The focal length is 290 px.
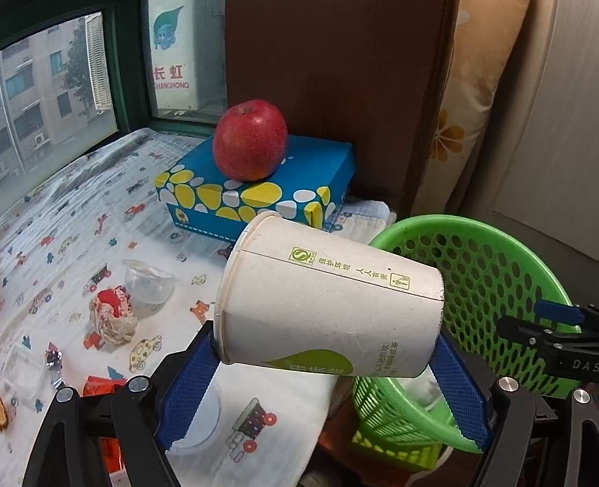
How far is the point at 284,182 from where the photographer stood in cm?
30.9

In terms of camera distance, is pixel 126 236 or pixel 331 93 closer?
pixel 331 93

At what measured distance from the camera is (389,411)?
0.741ft

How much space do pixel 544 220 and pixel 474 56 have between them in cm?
39.5

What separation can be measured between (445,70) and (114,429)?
43.5 cm

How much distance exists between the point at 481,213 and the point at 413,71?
489 mm

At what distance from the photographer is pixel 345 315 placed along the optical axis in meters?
0.103

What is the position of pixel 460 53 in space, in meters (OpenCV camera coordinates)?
(0.324, -0.399, 0.438)

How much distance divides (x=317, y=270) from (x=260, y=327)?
3.0cm

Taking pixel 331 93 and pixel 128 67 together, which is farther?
pixel 128 67

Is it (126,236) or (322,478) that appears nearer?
(126,236)

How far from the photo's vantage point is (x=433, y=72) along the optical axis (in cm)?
27.1

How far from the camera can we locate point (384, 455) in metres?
0.335

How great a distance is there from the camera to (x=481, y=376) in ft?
0.236

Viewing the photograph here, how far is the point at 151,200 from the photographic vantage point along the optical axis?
0.449m

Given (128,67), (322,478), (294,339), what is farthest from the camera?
(128,67)

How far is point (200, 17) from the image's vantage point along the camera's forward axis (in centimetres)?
68.6

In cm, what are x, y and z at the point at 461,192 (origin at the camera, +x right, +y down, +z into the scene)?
(50.3, -16.3, 79.7)

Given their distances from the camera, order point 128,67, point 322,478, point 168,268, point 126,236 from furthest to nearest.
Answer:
point 128,67 > point 322,478 > point 126,236 > point 168,268

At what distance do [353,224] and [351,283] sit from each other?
0.284 metres

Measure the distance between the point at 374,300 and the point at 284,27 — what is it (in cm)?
36.9

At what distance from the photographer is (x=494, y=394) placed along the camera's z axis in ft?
0.208

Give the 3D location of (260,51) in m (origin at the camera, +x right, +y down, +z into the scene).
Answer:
(-0.060, -0.269, 0.341)
